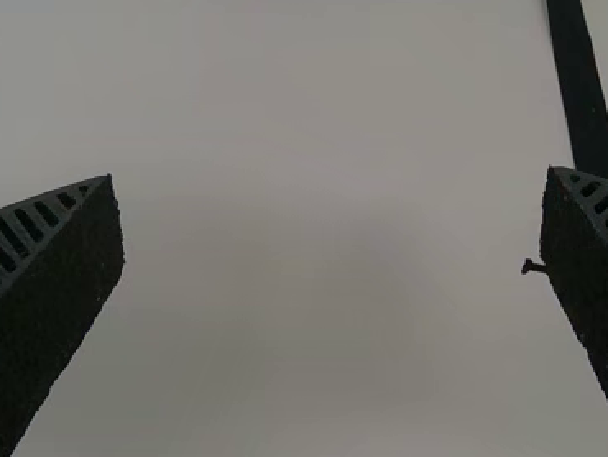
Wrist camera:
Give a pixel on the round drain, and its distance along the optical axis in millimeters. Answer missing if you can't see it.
missing
Locate a black strip with one point. Answer missing if you can't see it.
(577, 33)
